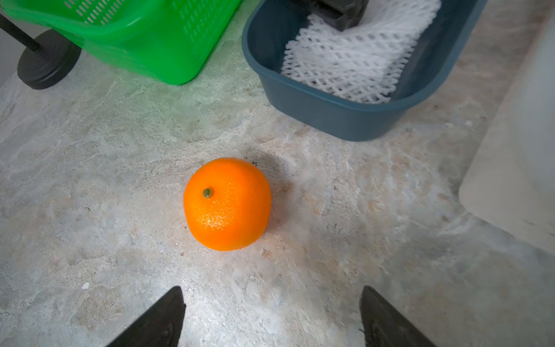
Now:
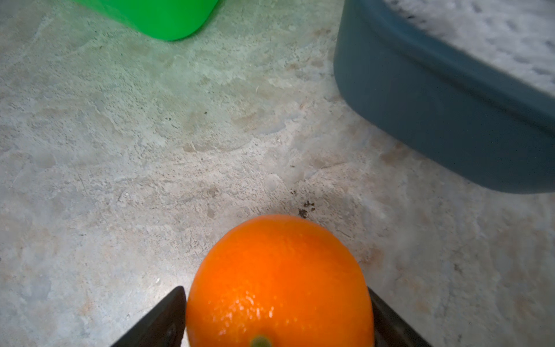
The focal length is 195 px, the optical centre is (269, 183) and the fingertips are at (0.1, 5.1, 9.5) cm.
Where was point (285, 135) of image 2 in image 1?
[241, 127]
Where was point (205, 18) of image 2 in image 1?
[199, 70]
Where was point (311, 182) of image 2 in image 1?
[255, 151]
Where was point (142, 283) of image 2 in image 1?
[163, 214]
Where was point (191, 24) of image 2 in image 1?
[191, 73]
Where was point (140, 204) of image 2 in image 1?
[163, 173]
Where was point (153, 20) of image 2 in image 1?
[169, 75]
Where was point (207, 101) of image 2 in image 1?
[199, 115]
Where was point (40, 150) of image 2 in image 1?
[110, 151]
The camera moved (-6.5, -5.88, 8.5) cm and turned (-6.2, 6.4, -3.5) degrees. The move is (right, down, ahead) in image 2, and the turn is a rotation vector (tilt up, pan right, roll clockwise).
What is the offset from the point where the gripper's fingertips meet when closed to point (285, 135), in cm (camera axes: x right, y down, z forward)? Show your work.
Same point in image 1: (241, 127)
Lens distortion: small
With the camera's turn undone = (241, 127) rotated by (6.2, -6.4, 3.5) degrees = (221, 99)
Parallax in x = 221 - 285 = -64 px
Pixels from centre = 221 - 269 = -48 px
Depth = (focal length * move right - pixels from centre * move ahead) / parallax = (195 * (-6.5) - (-48) * 8.5) / (-64) = (-1267.5 - (-408)) / (-64) = -859.5 / (-64) = 13.4 cm
Right of the camera ≈ 1.1 cm
Down from the camera ≈ -3.1 cm
Offset = (right, down, depth) - fingertips = (1.1, -3.1, 13.4) - (0.1, 5.1, 9.5) = (1.0, -8.2, 3.9) cm
If I closed now, would that point be between the fingertips? no
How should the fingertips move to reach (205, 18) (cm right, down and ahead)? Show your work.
Same point in image 1: (199, 70)
Lens distortion: small
With the camera's turn undone = (199, 70) rotated by (6.2, -6.4, 3.5) degrees = (175, 28)
Parallax in x = 175 - 205 = -30 px
Pixels from centre = 175 - 269 = -94 px
Depth = (focal length * move right - pixels from centre * move ahead) / parallax = (195 * (-6.5) - (-94) * 8.5) / (-30) = (-1267.5 - (-799)) / (-30) = -468.5 / (-30) = 15.6 cm
Right of the camera ≈ -5.1 cm
Down from the camera ≈ -12.3 cm
Offset = (right, down, depth) - fingertips = (-5.1, -12.3, 15.6) - (0.1, 5.1, 9.5) = (-5.2, -17.4, 6.1) cm
If I closed now, would that point be between the fingertips? no
